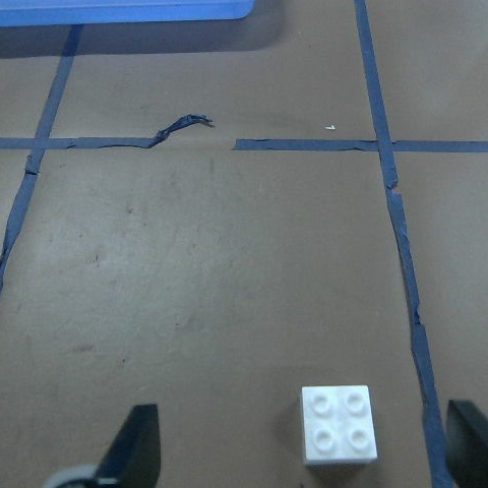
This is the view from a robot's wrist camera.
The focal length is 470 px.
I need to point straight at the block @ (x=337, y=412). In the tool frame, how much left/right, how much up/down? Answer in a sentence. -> It's 21 millimeters to the right and 26 millimeters down.
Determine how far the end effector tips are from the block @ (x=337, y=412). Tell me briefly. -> 64 millimeters away.
